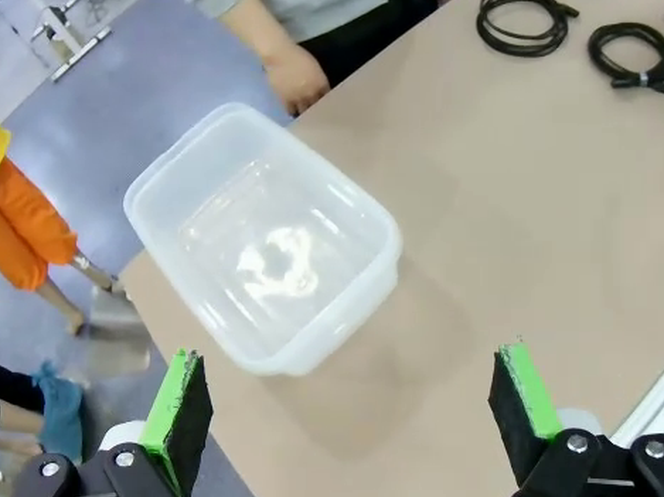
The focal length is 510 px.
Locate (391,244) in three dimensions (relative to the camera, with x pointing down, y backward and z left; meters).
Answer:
(-0.004, -0.487, -0.056)

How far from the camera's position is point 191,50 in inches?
99.75

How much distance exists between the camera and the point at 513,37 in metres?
0.712

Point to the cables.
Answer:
(523, 17)

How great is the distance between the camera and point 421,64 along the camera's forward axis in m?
0.741

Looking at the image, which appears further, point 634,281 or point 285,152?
point 285,152

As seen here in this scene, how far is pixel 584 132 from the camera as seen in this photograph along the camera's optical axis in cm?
60.6

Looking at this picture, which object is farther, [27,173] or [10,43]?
[10,43]

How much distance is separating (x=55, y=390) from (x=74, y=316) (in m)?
0.313

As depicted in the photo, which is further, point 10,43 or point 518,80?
point 10,43

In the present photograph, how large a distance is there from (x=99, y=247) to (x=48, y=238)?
557 millimetres

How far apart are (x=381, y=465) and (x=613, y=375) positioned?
0.852ft

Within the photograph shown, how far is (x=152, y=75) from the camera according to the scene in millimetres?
2547

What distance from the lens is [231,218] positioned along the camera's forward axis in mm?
694

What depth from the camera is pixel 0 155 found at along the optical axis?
1230 mm

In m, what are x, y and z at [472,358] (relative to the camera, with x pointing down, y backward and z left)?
(0.118, -0.525, -0.148)

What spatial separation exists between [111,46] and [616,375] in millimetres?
3271

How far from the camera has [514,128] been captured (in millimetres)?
640
